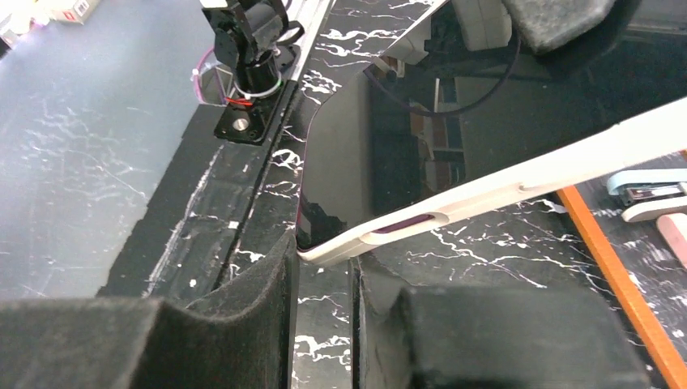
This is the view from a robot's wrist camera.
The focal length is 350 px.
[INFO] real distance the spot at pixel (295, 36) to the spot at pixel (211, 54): 14.1 cm
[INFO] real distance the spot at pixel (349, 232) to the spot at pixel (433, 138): 3.4 cm
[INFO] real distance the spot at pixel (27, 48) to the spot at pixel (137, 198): 40.7 cm
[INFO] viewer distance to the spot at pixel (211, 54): 55.4 cm
